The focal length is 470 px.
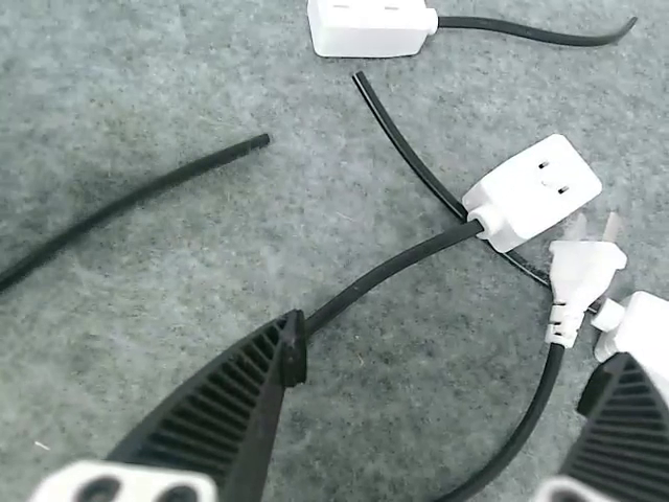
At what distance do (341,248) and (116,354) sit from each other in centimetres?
8.1

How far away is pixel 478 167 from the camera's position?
0.651 ft

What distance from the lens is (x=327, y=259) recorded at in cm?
17.0

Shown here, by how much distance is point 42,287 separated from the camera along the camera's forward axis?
0.150m

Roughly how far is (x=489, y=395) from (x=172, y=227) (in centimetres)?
12.4

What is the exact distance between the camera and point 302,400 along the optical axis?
0.150 metres

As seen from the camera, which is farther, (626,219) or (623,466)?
(626,219)

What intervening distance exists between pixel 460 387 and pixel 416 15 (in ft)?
0.507

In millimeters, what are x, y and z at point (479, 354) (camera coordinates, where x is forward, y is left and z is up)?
(166, -48, -36)

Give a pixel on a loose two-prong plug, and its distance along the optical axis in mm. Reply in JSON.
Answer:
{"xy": [577, 275], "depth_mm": 166}

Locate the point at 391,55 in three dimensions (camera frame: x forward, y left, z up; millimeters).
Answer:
(209, -21, 86)

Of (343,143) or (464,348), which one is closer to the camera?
(464,348)

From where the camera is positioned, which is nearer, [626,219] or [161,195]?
[161,195]

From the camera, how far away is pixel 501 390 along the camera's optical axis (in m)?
0.163

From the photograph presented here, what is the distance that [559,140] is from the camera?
0.595ft

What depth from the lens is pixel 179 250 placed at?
0.162m

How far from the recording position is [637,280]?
0.190m

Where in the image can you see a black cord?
(387, 273)

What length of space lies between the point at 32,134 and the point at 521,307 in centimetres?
18.8
